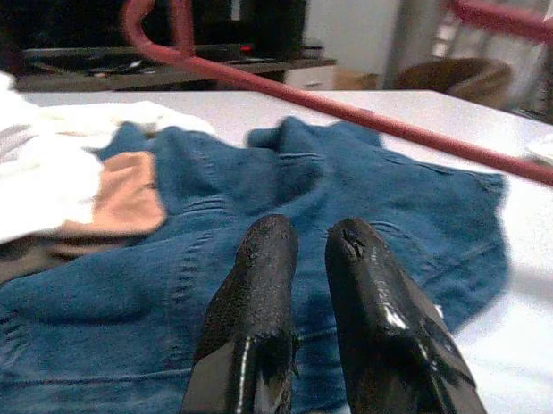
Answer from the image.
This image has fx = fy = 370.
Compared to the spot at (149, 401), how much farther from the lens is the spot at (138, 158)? 13 centimeters
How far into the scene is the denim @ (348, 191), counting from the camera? 23 centimeters
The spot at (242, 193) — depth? 26 centimeters
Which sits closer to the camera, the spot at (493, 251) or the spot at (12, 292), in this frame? the spot at (12, 292)
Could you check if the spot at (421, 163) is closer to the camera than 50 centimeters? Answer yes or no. yes
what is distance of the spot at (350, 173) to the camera 25 centimeters
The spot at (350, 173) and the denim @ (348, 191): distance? 2 centimeters
